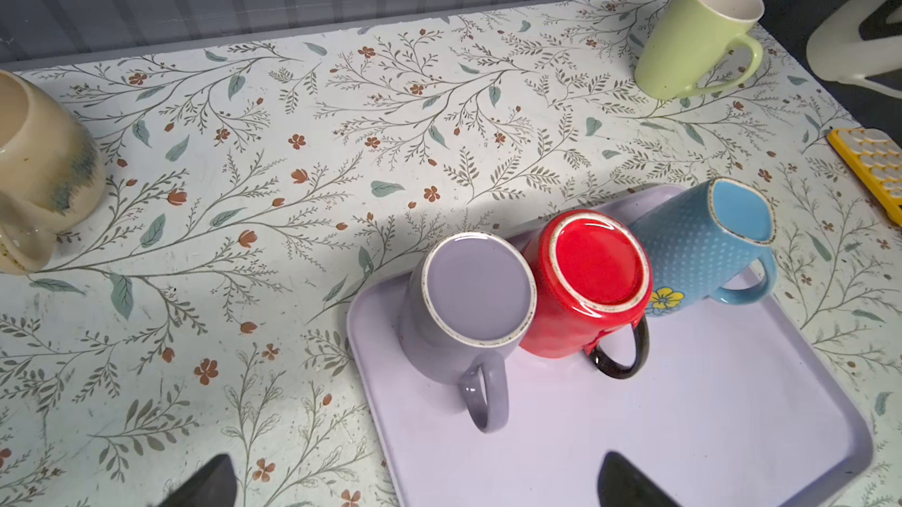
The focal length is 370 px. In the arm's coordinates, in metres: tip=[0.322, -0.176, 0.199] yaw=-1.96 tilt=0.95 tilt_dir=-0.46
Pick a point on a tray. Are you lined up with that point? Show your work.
Tray: pixel (736, 420)
Spot straight below the gripper: (387, 472)
Offset right in the image ≈ 0.286 m
Offset up in the image ≈ 0.032 m
Image right, in the arm's axes = (cos(yaw), sin(yaw)) = (cos(-1.96), sin(-1.96)) = (-0.379, -0.925)
Image up, in the arm's axes = (-sin(yaw), cos(yaw)) = (0.925, -0.379)
Move = offset right × image right + offset up × image up = 0.286 × (-0.379, -0.925) + 0.032 × (0.925, -0.379) = (-0.079, -0.277) m
New position = tip + move = (0.322, -0.176) + (-0.079, -0.277) = (0.243, -0.453) m
Distance to move = √((-0.079)² + (-0.277)²) = 0.288 m
Lined up (within 0.02 m)? 0.288 ≥ 0.02, so no
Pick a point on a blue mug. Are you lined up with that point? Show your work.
Blue mug: pixel (707, 232)
Spot straight below the gripper: (387, 472)
Offset right in the image ≈ 0.214 m
Offset up in the image ≈ 0.135 m
Image right, in the arm's axes = (cos(yaw), sin(yaw)) = (cos(-1.96), sin(-1.96)) = (-0.379, -0.925)
Image up, in the arm's axes = (-sin(yaw), cos(yaw)) = (0.925, -0.379)
Move = offset right × image right + offset up × image up = 0.214 × (-0.379, -0.925) + 0.135 × (0.925, -0.379) = (0.044, -0.249) m
New position = tip + move = (0.322, -0.176) + (0.044, -0.249) = (0.366, -0.425) m
Distance to move = √(0.044² + (-0.249)²) = 0.253 m
Lined up (within 0.02 m)? 0.253 ≥ 0.02, so no
